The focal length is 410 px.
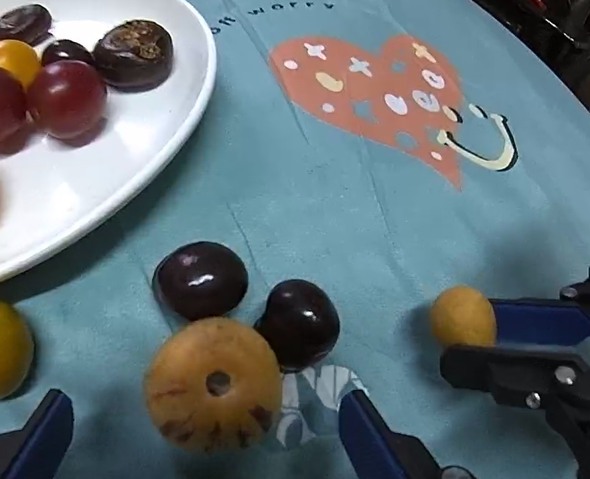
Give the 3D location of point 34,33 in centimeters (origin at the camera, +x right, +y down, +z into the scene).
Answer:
(-15.9, -14.3, 20.6)

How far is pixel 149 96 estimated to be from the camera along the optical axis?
0.652ft

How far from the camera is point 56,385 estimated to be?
126 mm

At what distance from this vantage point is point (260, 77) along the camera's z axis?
0.763 ft

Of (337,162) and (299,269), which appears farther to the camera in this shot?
(337,162)

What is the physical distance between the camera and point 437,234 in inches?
8.04

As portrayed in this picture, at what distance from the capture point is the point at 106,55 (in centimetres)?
18.1

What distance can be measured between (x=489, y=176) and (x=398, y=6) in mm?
190

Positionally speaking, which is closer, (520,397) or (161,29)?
(520,397)

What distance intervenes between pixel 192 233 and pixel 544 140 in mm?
279

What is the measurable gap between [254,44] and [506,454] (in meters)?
0.274

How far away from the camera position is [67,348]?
13.4 cm

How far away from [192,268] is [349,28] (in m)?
0.242

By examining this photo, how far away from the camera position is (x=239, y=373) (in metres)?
0.121

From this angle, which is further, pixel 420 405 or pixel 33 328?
pixel 420 405

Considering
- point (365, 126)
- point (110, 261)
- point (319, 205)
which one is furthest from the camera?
point (365, 126)

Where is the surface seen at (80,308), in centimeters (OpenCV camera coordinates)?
(-8.3, 2.6, 14.3)

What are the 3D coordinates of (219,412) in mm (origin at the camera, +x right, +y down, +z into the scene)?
(-21, 51, 113)

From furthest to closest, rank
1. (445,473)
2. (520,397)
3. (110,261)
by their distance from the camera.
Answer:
(110,261) → (520,397) → (445,473)

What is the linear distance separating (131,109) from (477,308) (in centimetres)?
18.3

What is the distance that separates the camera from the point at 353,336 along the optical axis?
16.6cm

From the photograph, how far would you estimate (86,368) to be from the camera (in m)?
0.132

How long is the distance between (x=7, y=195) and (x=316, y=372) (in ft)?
0.520
